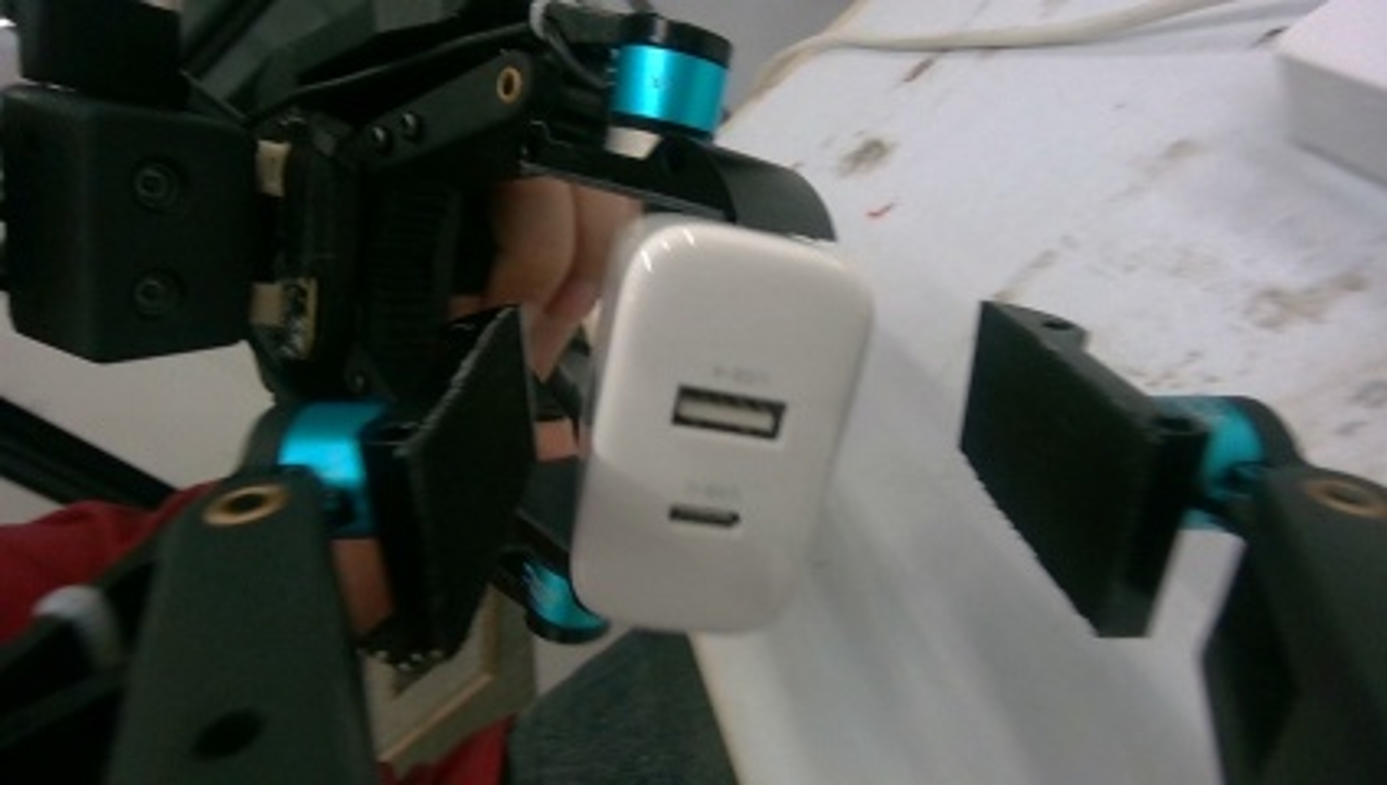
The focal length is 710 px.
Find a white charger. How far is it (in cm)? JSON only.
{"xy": [734, 331], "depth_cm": 7.3}
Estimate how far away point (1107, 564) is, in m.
0.080
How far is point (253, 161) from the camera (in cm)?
13.7
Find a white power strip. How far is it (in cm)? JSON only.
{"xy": [1333, 50], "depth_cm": 16.8}
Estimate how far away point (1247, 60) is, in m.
0.225
